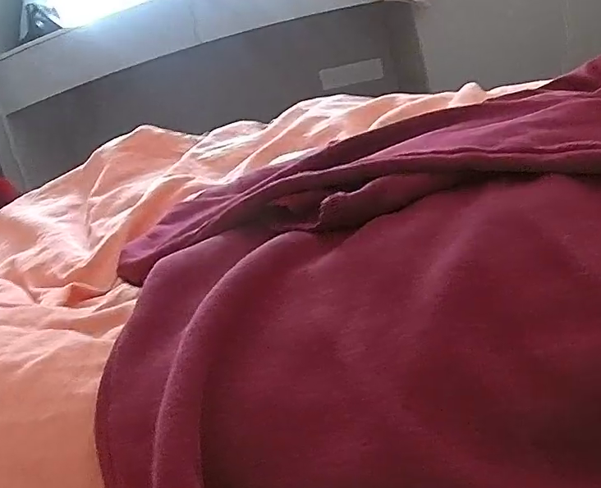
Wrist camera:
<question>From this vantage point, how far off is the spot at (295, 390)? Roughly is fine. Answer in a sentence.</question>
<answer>Seen from the camera, the spot at (295, 390) lies at a depth of 21 cm.</answer>
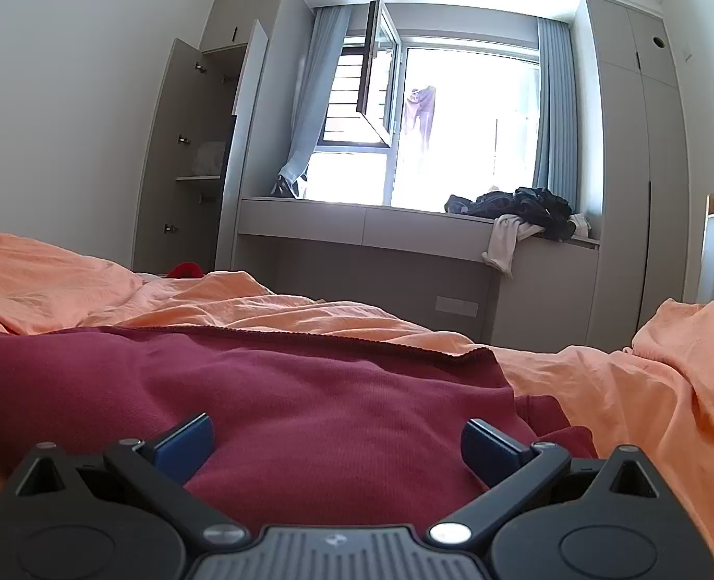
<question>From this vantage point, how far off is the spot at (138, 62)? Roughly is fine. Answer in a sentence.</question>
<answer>Seen from the camera, the spot at (138, 62) lies at a depth of 167 cm.</answer>
